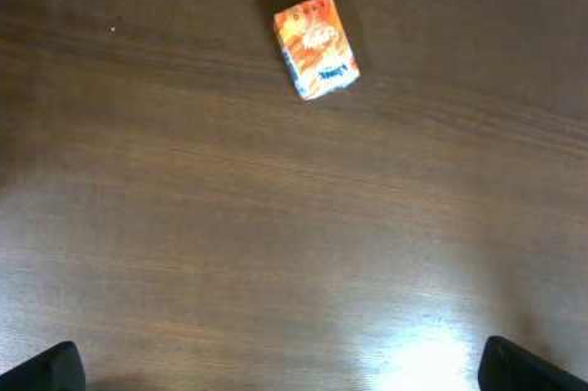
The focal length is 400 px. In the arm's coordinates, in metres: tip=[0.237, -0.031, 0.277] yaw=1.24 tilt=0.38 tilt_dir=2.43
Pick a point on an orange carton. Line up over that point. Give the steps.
Orange carton: pixel (310, 31)
Where the gripper would land: (238, 224)
Offset right in the image ≈ 0.060 m
Offset up in the image ≈ 0.168 m
Image right, in the arm's axes = (cos(yaw), sin(yaw)) = (cos(1.24), sin(1.24)) = (0.325, 0.946)
Image up, in the arm's axes = (-sin(yaw), cos(yaw)) = (-0.946, 0.325)
Move = offset right · image right + offset up · image up = 0.060 · (0.325, 0.946) + 0.168 · (-0.946, 0.325) = (-0.139, 0.111) m
Target = tip + move = (0.237, -0.031) + (-0.139, 0.111) = (0.098, 0.080) m
Distance to move = √((-0.139)² + 0.111²) = 0.178 m
Already lined up (within 0.02 m)? 0.178 ≥ 0.02, so no
